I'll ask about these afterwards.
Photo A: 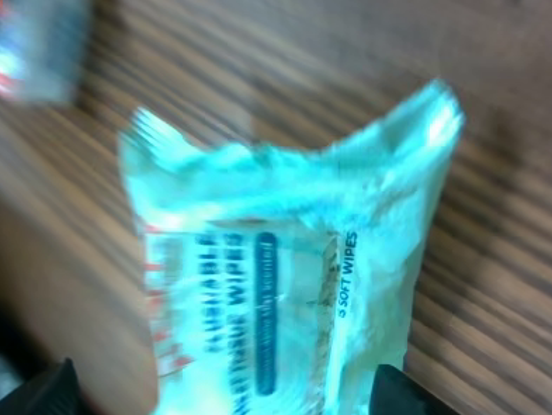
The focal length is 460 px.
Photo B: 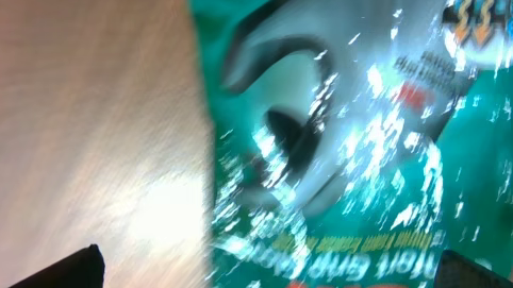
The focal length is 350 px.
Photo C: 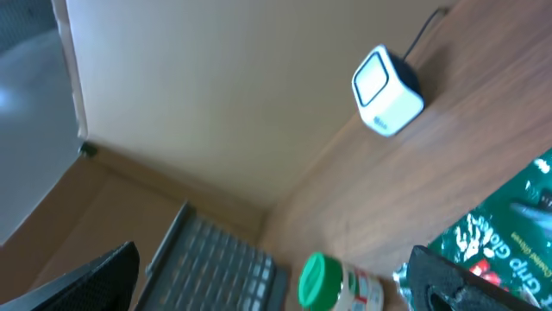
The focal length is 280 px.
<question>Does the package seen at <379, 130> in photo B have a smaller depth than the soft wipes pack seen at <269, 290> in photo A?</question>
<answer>No</answer>
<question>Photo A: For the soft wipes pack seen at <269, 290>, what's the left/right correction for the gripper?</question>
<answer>Right by 1.1 centimeters</answer>
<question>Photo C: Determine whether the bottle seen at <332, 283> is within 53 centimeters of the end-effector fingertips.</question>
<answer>Yes</answer>
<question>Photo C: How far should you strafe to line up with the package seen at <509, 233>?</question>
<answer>Right by 17.7 centimeters</answer>
